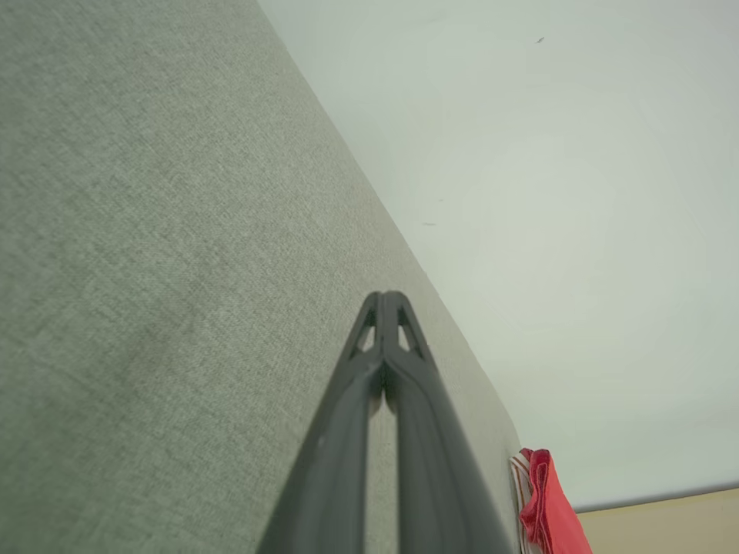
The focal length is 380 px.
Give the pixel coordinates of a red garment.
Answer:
[547, 507]

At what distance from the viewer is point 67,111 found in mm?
118

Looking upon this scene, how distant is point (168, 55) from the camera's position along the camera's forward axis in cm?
16.6

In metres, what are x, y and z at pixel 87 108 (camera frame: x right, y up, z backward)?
(-0.096, 0.058, -0.124)

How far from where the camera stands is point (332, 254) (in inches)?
9.58

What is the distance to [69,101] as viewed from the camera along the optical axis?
0.119 metres

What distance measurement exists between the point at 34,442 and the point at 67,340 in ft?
0.086

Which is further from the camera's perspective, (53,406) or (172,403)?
(172,403)

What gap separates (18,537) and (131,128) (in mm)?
127

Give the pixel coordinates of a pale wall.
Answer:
(616,230)

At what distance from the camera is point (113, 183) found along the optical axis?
12.5 centimetres

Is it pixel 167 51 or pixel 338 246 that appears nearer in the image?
pixel 167 51

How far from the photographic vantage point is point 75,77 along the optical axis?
0.123 metres

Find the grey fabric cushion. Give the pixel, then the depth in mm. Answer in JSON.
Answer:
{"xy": [78, 269], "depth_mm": 108}

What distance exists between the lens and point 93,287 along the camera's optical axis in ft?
0.364

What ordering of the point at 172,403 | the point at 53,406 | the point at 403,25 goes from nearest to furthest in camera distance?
the point at 53,406 < the point at 172,403 < the point at 403,25

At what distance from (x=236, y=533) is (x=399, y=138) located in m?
0.494

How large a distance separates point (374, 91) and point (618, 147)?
34.6 cm

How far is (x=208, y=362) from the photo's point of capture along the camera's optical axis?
0.137 m

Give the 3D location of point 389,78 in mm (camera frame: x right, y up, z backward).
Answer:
(25, 255, -472)
